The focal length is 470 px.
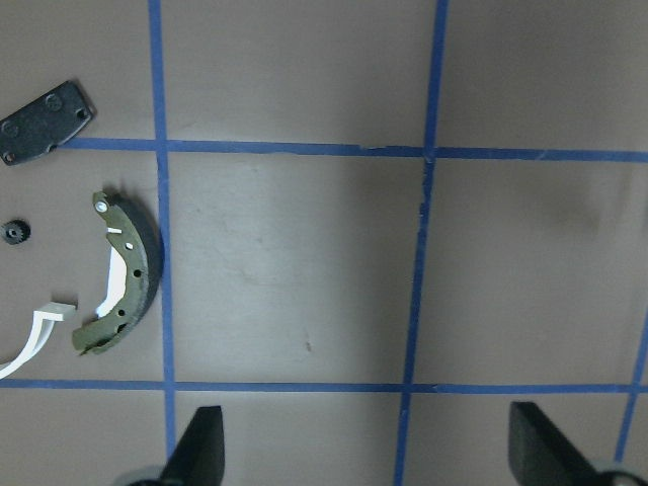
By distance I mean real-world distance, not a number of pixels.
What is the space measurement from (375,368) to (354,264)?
0.370 feet

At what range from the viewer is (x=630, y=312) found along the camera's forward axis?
47.4 centimetres

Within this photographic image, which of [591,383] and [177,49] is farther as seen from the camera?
[591,383]

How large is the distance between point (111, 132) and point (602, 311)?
50.2cm

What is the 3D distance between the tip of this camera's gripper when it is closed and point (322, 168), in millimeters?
297

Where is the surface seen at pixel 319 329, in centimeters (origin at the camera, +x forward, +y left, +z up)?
(46.7, 0.9, -8.7)

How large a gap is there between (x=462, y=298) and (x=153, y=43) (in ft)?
1.202

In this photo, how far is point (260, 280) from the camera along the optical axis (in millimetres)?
453

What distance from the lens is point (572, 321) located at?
474 mm

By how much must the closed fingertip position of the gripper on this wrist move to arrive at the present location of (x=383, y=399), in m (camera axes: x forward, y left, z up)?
(0.328, -0.045, -0.106)

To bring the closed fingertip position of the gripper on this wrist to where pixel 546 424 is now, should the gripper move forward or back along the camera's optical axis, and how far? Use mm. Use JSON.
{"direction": "back", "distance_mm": 33}

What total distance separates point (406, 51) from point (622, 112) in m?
0.206

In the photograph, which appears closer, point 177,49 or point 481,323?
point 177,49

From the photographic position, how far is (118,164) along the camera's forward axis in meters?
0.421

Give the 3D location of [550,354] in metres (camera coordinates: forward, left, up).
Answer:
(0.482, -0.229, -0.116)

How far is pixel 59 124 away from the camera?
15.85 inches

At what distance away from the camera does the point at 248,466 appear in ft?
1.650

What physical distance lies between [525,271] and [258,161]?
279 mm

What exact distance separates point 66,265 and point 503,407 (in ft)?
1.519

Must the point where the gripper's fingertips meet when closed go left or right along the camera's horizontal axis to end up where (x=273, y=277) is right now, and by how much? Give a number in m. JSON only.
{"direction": "left", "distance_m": 0.065}

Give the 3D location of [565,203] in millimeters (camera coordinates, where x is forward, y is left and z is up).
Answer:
(444, -225, 37)

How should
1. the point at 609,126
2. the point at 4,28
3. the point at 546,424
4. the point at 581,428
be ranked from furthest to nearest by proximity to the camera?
the point at 581,428 > the point at 609,126 > the point at 4,28 > the point at 546,424

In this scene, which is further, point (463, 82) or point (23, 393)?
point (23, 393)

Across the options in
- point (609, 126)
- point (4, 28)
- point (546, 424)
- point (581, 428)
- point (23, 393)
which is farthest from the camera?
point (581, 428)

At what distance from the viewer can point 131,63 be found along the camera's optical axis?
40.1 cm

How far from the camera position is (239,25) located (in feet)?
1.301

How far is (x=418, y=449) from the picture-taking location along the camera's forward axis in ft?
1.656
